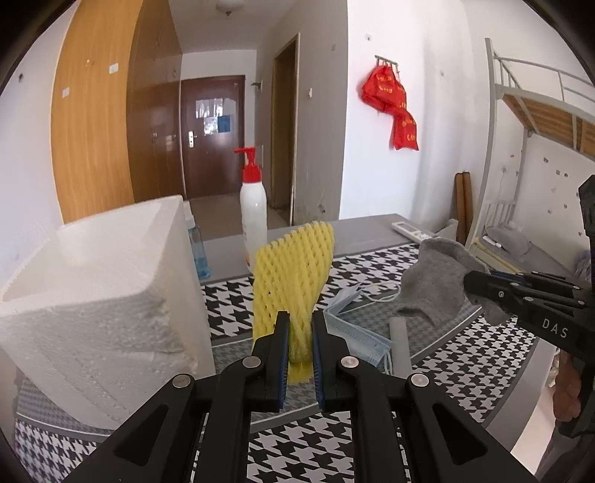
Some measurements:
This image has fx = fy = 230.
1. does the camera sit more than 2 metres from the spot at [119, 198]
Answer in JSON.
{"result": false}
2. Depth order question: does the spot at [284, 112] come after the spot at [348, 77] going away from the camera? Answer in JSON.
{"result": true}
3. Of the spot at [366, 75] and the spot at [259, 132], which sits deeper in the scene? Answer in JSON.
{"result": "spot at [259, 132]"}
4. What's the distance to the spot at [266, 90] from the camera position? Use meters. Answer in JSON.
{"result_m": 2.42}
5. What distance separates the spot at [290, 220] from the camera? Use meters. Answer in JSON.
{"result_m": 2.49}
